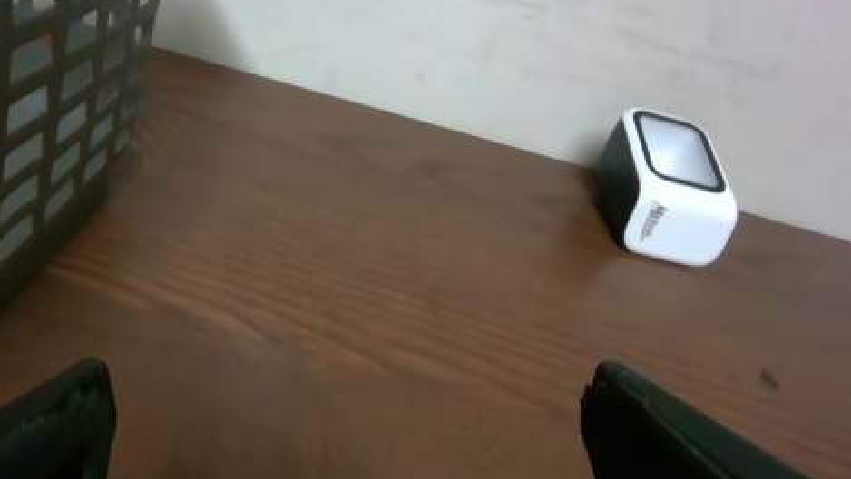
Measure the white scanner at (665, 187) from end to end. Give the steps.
True span ≈ 12.1 cm
Opposite edges: (596, 170), (735, 205)
Span in the image = √((735 - 596)² + (205 - 170)²) = 143 px
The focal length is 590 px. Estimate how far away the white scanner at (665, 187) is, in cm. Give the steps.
Depth = focal length × true span / span in the image = 590 × 12.1 / 143 = 49.9 cm
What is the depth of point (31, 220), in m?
0.279
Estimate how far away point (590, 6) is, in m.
0.550
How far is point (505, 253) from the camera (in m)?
0.453
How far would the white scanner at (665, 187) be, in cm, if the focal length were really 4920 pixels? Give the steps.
Depth = focal length × true span / span in the image = 4920 × 12.1 / 143 = 416.3 cm
